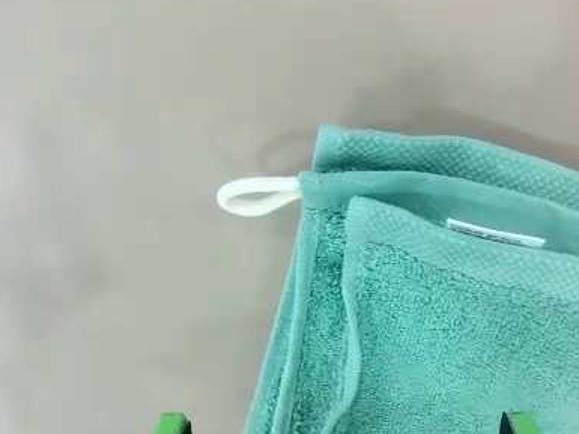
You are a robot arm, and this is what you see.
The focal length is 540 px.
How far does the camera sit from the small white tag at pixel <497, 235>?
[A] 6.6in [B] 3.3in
[A]
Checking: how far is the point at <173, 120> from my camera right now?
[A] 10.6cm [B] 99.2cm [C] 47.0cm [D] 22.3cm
[D]
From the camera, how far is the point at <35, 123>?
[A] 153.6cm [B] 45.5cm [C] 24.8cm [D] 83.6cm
[C]
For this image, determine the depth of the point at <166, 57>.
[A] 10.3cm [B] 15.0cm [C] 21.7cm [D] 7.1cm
[C]
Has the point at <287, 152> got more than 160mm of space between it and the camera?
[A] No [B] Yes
[B]
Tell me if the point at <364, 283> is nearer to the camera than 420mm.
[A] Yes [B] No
[A]
